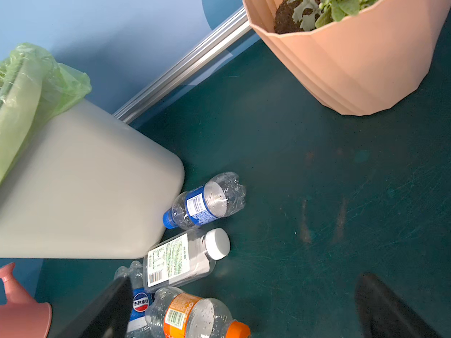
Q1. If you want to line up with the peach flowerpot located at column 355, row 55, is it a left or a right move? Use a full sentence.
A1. For alignment with the peach flowerpot located at column 355, row 55, the direction of travel is right.

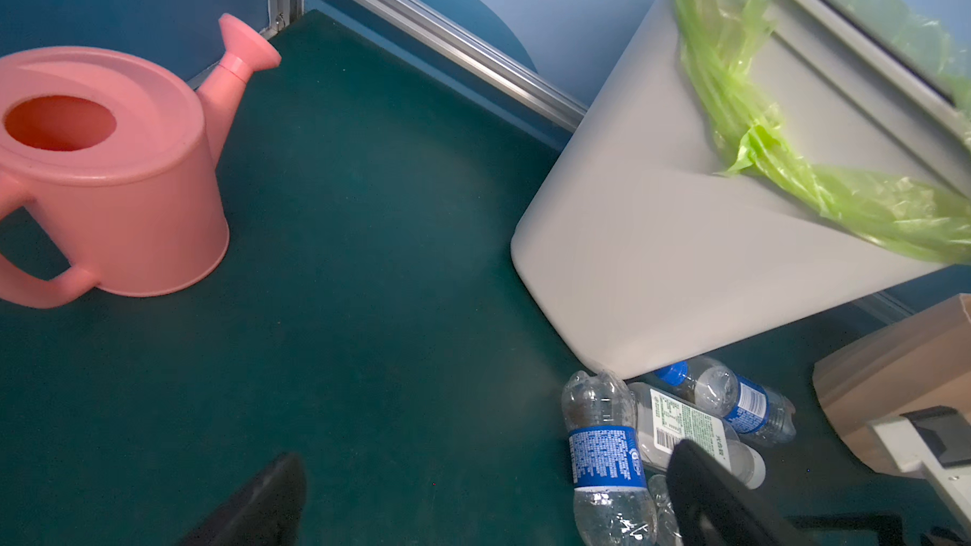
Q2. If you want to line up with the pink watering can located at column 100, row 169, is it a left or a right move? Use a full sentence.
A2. For alignment with the pink watering can located at column 100, row 169, the direction of travel is left.

